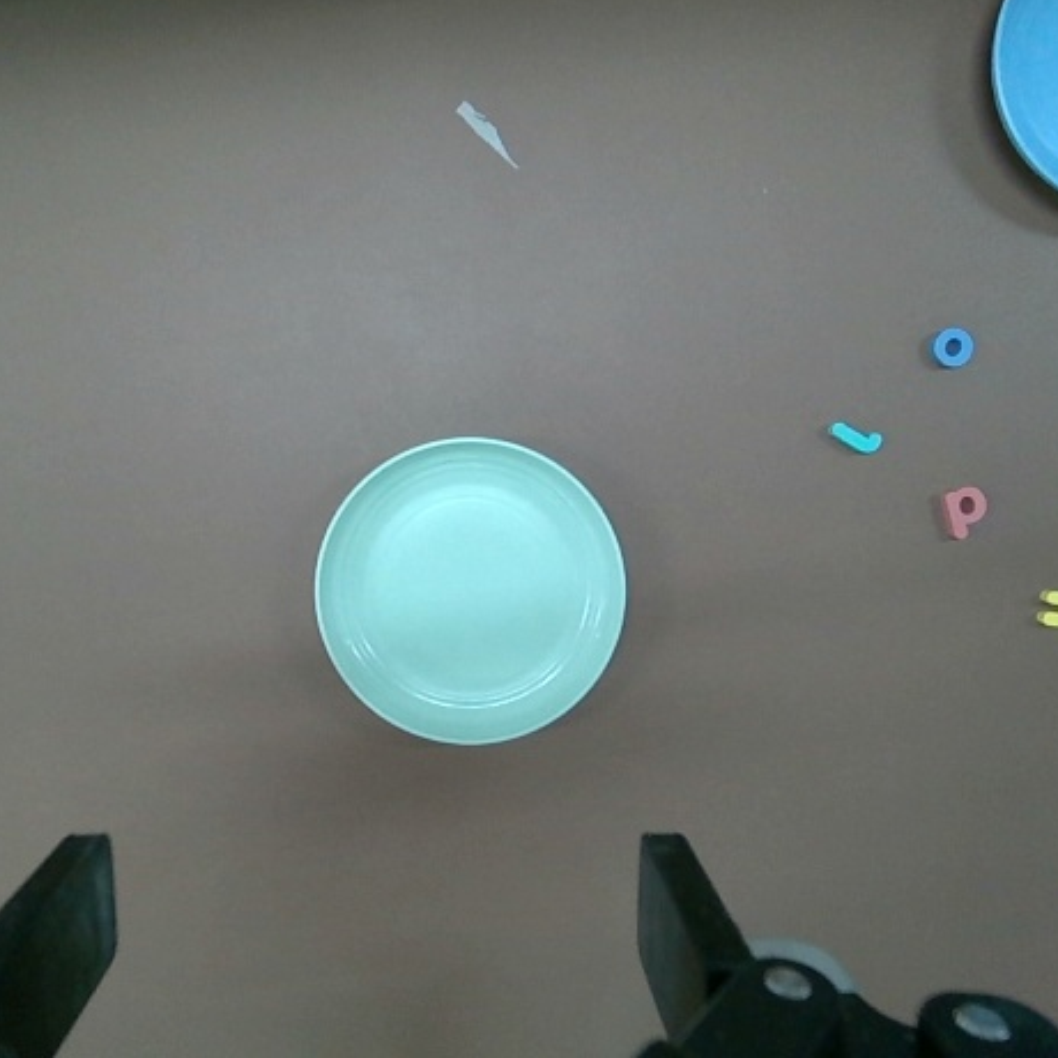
Q1. What's the green plate's width? Roughly is fine. Tell me briefly.
A1. The estimated width of the green plate is 196 mm.

Q2. what is distance of the green plate to the camera
Roughly is fine. Tell me briefly.
A2. From the lens, the green plate is about 589 mm away.

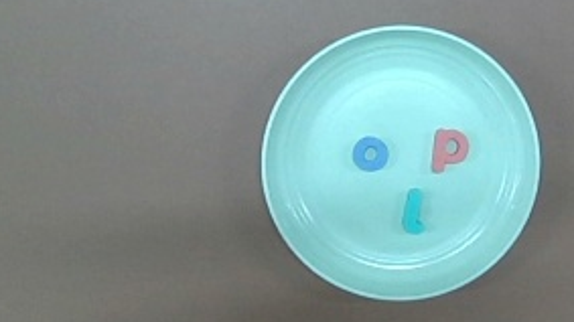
Q3. what is distance of the green plate to the camera
Roughly is fine. Tell me briefly.
A3. From the lens, the green plate is about 578 mm away.

